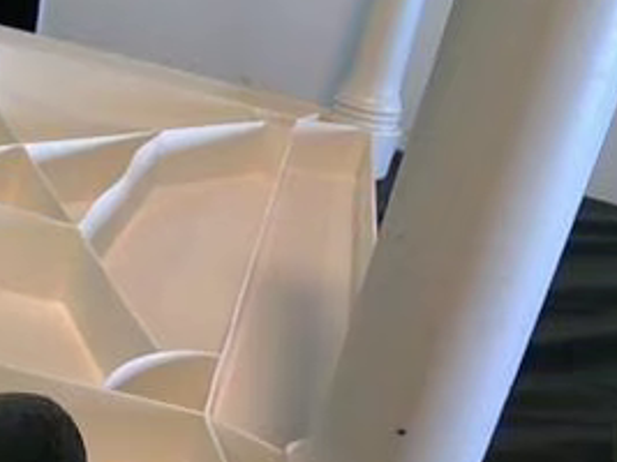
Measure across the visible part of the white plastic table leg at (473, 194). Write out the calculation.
True size ≈ 3.4 cm
Edge pixels: (402, 171), (569, 226)
Size in pixels = sqrt((569 - 402)^2 + (226 - 171)^2) = 176 px
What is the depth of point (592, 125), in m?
0.17
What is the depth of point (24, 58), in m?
0.61
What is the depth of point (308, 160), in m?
0.61
